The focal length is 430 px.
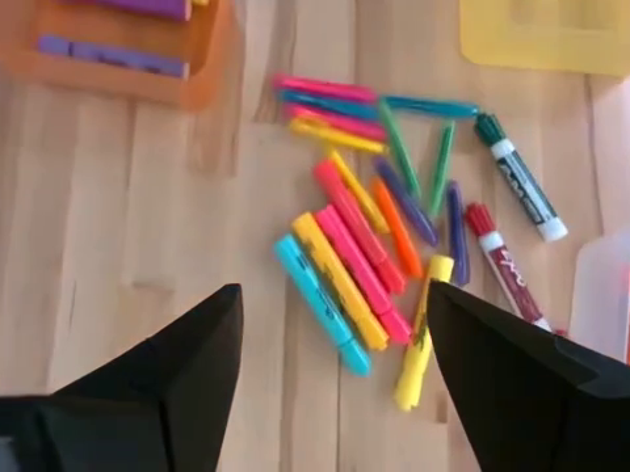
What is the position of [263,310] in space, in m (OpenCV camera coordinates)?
(-0.041, 0.058, 0.337)

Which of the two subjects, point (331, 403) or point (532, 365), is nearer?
point (532, 365)

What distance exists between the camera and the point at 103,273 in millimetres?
330

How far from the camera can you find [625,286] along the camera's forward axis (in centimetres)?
36.0

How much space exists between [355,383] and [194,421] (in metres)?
0.284

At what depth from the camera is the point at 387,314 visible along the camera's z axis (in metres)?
0.331

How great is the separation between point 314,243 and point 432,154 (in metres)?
0.131

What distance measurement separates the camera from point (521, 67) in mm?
386

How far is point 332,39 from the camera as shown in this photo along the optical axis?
37.5cm

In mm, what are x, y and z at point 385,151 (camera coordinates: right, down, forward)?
(59, -72, 363)

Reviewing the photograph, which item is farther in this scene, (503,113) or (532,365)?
(503,113)

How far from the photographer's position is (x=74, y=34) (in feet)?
1.160

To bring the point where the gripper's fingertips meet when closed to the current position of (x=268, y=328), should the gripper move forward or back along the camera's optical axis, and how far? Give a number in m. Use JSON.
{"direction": "forward", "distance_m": 0.226}

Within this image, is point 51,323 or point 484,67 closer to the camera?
point 51,323

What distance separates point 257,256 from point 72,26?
0.832 feet

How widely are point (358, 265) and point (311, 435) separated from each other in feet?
0.444

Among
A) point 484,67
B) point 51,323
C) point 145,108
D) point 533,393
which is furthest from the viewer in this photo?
point 484,67

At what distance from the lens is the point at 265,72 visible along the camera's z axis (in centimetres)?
36.5

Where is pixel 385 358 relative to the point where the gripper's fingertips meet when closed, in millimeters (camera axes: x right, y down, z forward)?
(48, 79, 230)

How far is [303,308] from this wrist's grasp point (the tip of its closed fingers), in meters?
0.234

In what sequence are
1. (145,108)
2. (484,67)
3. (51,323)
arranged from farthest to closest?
(484,67)
(145,108)
(51,323)

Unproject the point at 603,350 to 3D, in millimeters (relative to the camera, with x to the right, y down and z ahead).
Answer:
(235, 94, 353)

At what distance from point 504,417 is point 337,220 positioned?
0.265m

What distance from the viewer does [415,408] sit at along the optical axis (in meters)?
0.336

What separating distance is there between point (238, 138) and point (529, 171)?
247 mm

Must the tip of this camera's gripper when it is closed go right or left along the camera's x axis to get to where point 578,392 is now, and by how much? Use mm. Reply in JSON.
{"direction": "right", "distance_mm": 29}

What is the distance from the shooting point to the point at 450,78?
0.379m
